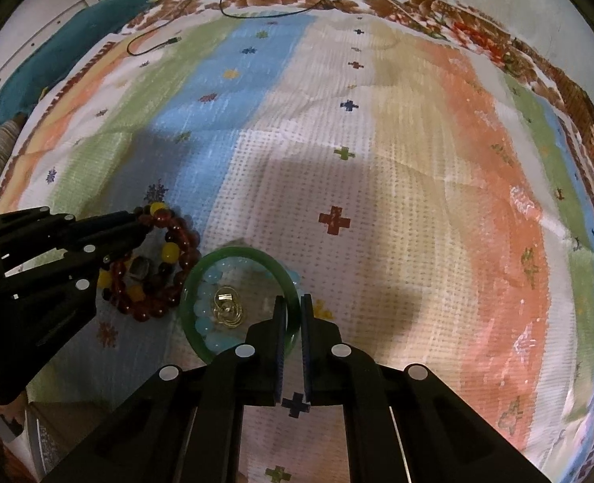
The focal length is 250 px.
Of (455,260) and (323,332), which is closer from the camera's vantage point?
(323,332)

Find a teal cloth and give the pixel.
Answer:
[59, 45]

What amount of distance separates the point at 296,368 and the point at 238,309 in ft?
0.16

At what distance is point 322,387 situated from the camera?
0.215 feet

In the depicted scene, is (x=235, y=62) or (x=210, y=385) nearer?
(x=210, y=385)

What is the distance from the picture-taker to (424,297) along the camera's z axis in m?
0.14

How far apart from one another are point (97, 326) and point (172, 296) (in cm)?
7.8

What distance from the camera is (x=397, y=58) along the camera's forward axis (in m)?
0.25

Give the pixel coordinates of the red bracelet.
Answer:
(186, 244)

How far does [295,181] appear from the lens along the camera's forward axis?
167 millimetres

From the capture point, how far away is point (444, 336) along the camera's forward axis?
130mm

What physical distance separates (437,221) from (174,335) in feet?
0.64

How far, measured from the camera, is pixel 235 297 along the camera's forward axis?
0.465 ft

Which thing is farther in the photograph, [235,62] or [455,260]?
[235,62]

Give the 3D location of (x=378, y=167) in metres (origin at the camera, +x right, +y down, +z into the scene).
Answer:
(0.061, -0.056, 0.172)

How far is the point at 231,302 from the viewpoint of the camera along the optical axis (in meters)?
0.14

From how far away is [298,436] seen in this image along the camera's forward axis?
0.11 meters

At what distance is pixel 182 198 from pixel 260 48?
247 millimetres

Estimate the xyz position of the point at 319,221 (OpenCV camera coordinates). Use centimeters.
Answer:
(1.4, -1.3, 15.7)
